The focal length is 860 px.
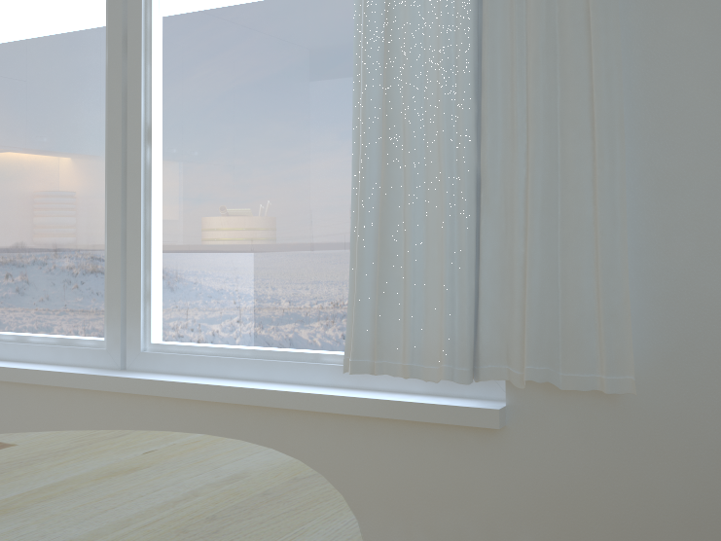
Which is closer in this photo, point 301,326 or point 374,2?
point 374,2

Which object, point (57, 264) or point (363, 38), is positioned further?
point (57, 264)

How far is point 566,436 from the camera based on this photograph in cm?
214

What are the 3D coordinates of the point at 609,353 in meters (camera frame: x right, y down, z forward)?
(0.58, 0.19, 1.99)

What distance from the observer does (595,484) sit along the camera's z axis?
2107 mm

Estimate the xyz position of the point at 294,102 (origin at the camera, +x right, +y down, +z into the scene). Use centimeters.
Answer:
(-20, -51, 261)

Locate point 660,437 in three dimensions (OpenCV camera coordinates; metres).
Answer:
(0.70, 0.39, 2.03)

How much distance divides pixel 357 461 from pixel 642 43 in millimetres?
1340

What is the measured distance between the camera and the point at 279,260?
2.65 m

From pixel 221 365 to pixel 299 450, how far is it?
395mm

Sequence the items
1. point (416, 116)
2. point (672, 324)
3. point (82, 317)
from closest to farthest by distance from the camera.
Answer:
point (672, 324) → point (416, 116) → point (82, 317)

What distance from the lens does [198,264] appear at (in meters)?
2.81

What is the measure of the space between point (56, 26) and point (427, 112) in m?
1.64

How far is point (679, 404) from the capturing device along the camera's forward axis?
2.00 m

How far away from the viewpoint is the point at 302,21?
2.58 meters

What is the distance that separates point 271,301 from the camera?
2.67m

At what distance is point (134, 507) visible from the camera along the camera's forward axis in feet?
2.74

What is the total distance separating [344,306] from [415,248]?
43 cm

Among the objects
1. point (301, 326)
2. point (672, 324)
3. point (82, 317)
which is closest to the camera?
point (672, 324)

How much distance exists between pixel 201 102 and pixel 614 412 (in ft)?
5.23

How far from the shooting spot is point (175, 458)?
1.01 m

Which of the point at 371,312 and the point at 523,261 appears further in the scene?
the point at 371,312

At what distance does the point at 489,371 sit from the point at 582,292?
0.99 feet
